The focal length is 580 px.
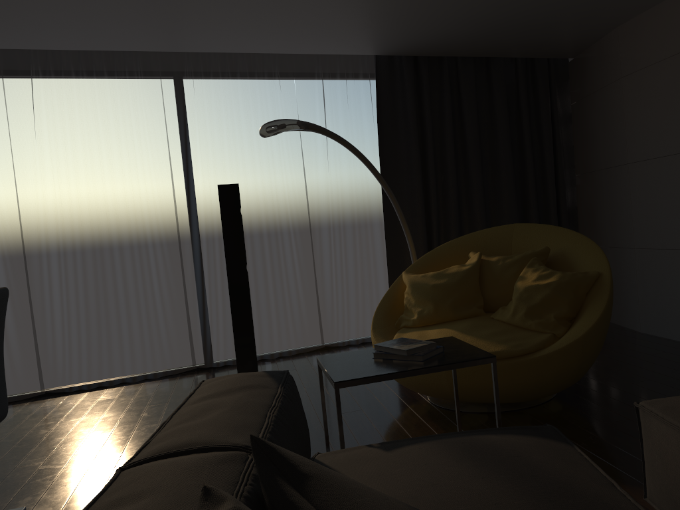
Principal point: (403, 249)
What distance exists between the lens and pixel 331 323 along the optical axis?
17.3ft

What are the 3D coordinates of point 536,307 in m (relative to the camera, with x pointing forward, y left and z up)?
(3.24, -0.73, -0.32)

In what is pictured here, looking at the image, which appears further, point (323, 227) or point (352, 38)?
point (323, 227)

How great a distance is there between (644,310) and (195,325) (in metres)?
3.70

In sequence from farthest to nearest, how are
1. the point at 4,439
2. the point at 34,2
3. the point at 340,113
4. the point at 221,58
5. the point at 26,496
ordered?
the point at 340,113 → the point at 221,58 → the point at 4,439 → the point at 34,2 → the point at 26,496

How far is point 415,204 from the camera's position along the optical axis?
5.14 metres

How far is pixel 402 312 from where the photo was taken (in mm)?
3881

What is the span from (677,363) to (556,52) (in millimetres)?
2972

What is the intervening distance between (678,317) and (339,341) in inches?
111

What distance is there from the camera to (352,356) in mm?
2333

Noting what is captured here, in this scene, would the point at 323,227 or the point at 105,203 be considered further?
the point at 323,227

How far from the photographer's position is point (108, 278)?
462 centimetres

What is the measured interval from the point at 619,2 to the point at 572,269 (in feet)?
6.70

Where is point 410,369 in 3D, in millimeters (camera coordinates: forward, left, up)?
(2047, -22, -422)

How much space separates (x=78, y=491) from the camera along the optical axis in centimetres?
266

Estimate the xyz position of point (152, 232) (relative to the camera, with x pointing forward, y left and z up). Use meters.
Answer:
(4.69, 2.02, 0.14)

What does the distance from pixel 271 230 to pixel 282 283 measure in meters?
0.47

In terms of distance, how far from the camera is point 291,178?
5123 mm

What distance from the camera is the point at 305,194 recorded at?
17.0 feet

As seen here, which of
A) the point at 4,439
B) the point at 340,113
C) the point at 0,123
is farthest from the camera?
the point at 340,113

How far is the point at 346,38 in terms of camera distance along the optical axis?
440 centimetres

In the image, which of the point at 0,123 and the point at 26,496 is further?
the point at 0,123

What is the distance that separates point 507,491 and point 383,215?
3814mm
